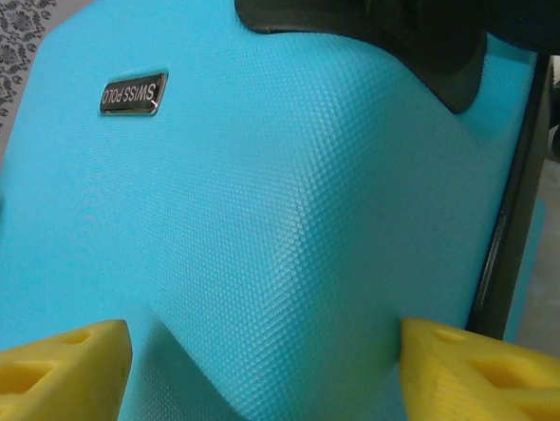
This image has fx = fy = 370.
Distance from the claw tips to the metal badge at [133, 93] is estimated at 4.0 inches.
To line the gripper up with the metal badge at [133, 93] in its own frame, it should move 1.9 inches left and 1.8 inches up.
